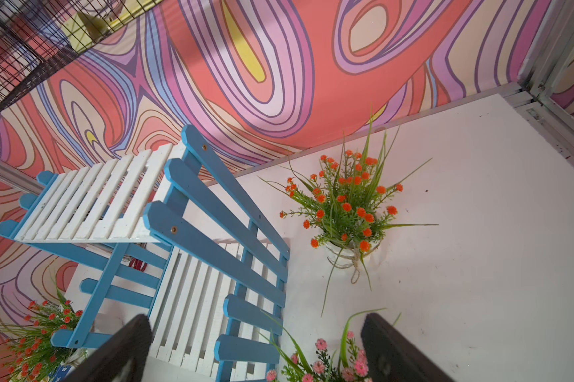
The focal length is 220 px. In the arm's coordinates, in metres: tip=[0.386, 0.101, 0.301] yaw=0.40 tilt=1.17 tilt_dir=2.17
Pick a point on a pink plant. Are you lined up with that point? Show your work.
Pink plant: pixel (307, 379)
Going straight down, the gripper lands at: (326, 358)
Offset right in the picture ≈ -0.018 m
Offset up in the picture ≈ -0.015 m
Picture right, in the arm's axes = (cos(yaw), sin(yaw)) = (cos(0.40), sin(0.40)) = (0.921, 0.389)
Picture up, in the arm's axes = (-sin(yaw), cos(yaw)) = (-0.389, 0.921)
Move = offset right * picture right + offset up * picture up = -0.018 * (0.921, 0.389) + (-0.015) * (-0.389, 0.921) = (-0.011, -0.021) m
New position = tip + move = (0.386, 0.101) + (-0.011, -0.021) = (0.375, 0.080) m
Length of the move = sqrt((-0.011)^2 + (-0.021)^2) = 0.024 m
Lined up (within 0.02 m)? 0.024 >= 0.02, so no
